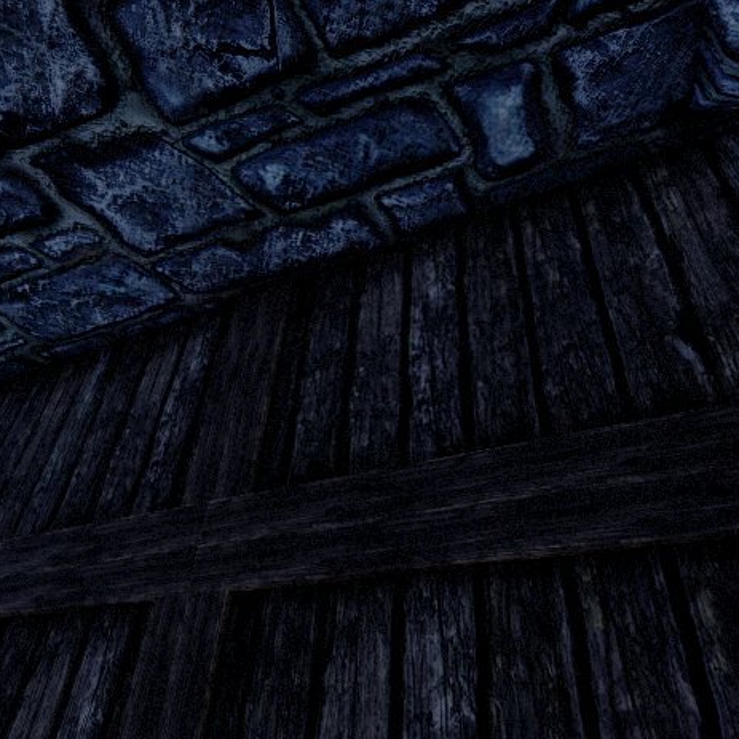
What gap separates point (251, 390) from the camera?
209cm

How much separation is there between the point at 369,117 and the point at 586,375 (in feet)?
3.72

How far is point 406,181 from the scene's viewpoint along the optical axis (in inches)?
77.3

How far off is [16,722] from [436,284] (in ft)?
6.73

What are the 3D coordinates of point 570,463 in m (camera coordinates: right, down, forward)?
(0.53, 0.25, 1.28)

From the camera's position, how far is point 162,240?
2.31 metres

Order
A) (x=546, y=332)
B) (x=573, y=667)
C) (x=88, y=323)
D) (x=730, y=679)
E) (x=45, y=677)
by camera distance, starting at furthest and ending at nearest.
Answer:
(x=88, y=323) > (x=45, y=677) > (x=546, y=332) > (x=573, y=667) > (x=730, y=679)

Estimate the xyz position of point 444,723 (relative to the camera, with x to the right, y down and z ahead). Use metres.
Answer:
(0.18, 0.82, 1.14)

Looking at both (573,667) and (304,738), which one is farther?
(304,738)

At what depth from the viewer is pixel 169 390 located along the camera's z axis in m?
2.42

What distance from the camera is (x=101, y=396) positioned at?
269 cm

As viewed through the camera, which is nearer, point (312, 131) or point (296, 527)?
point (296, 527)

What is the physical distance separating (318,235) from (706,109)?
4.86ft

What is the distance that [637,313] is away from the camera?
146 cm

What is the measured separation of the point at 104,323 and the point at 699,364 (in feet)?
8.90

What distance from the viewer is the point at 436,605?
1296mm

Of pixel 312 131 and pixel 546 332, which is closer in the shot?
pixel 546 332

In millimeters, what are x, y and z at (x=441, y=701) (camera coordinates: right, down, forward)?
(173, 782, 1170)

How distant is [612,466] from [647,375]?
300mm

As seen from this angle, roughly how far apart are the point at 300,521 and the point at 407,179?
4.25 ft

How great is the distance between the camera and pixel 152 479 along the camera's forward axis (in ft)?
6.99

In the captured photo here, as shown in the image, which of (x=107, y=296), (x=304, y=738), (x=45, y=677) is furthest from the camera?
(x=107, y=296)

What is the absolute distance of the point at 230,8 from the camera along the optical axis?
61.5 inches
